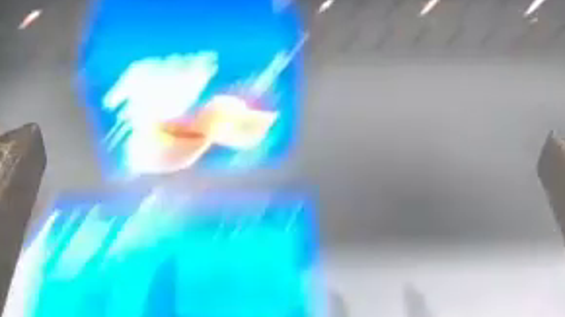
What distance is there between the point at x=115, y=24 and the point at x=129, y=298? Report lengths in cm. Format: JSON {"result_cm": 17.8}
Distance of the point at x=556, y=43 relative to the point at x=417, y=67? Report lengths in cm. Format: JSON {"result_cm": 9.0}
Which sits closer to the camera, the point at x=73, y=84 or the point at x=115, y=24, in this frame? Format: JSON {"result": "point at x=115, y=24"}
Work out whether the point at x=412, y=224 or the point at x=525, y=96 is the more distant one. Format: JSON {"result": "point at x=525, y=96"}
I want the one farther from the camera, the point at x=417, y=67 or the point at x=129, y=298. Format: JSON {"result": "point at x=417, y=67"}
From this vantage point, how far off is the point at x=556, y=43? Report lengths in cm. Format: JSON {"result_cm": 43.7}
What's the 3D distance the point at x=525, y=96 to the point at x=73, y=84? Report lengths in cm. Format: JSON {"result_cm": 30.2}
